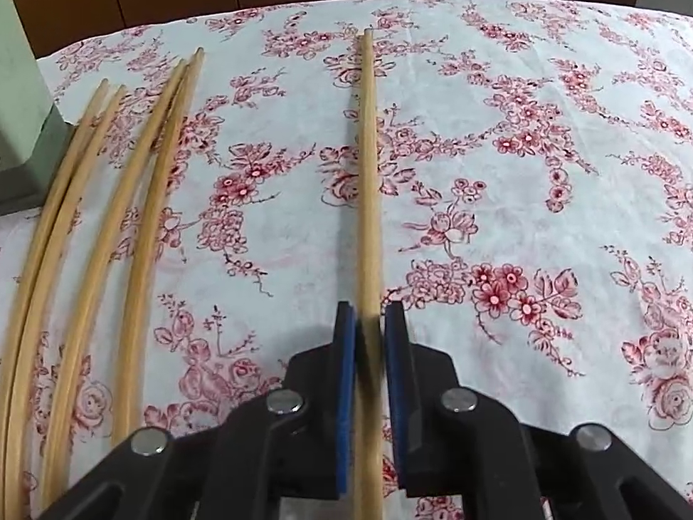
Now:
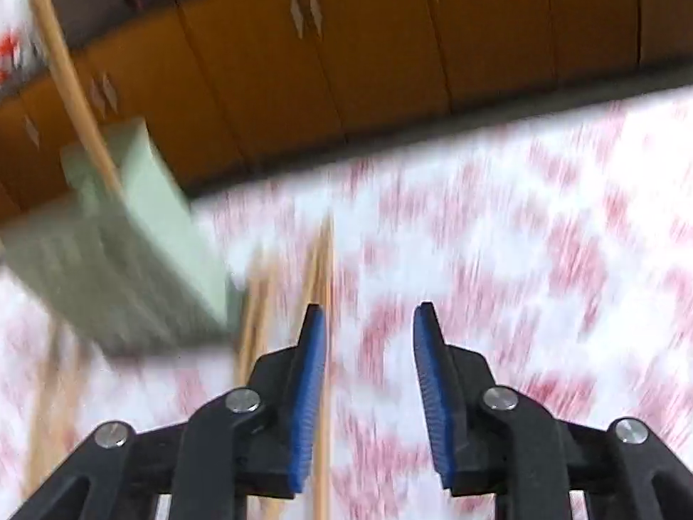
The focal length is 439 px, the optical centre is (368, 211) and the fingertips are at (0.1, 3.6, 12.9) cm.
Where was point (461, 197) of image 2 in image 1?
[375, 42]
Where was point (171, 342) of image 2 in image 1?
out of view
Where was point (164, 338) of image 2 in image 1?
out of view
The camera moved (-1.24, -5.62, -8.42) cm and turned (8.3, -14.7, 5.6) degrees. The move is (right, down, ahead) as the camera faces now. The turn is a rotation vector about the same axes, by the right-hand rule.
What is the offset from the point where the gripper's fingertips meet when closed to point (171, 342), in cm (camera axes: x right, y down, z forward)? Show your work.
In image 1: out of view, so can't triangulate
Estimated depth ≈ 26.4 cm
Right of the camera ≈ -13.2 cm
Down from the camera ≈ 8.8 cm
From the fingertips = (right, down, depth) - fingertips = (-13.2, 8.8, 26.4) - (0.1, 3.6, 12.9) = (-13.3, 5.2, 13.5) cm
Between the fingers? no
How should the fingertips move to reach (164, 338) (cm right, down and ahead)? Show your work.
In image 1: out of view, so can't triangulate
Estimated depth ≈ 26.1 cm
Right of the camera ≈ -13.6 cm
Down from the camera ≈ 8.5 cm
From the fingertips = (right, down, depth) - fingertips = (-13.6, 8.5, 26.1) - (0.1, 3.6, 12.9) = (-13.7, 4.9, 13.2) cm
Between the fingers? no
